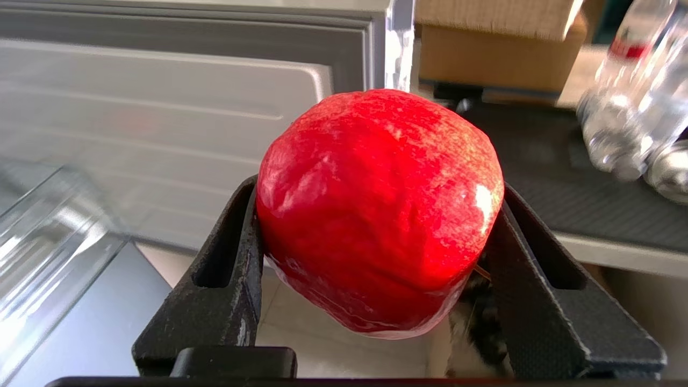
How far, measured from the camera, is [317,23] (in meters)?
0.237

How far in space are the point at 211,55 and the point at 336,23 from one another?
0.371ft

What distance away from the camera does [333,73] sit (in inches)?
10.23

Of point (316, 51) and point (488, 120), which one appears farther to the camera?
point (488, 120)

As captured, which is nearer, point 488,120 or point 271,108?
point 271,108

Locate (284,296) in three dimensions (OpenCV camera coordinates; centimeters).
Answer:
(-24.2, 40.5, 136.4)

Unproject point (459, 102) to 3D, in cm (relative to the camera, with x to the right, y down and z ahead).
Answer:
(23.5, -19.0, 72.1)

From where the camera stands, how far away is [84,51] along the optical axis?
1.027ft

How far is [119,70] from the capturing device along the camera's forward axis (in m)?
0.318

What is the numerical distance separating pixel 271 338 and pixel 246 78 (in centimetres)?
117.4

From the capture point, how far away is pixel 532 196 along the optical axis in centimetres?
50.6

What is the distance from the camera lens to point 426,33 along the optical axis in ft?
2.242

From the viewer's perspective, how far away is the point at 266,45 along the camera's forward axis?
259 mm

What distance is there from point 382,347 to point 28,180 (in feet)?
3.583

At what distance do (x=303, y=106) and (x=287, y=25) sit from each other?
0.208ft

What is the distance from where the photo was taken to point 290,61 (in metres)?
0.264

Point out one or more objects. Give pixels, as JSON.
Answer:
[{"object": "glossy red apple", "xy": [379, 209]}]
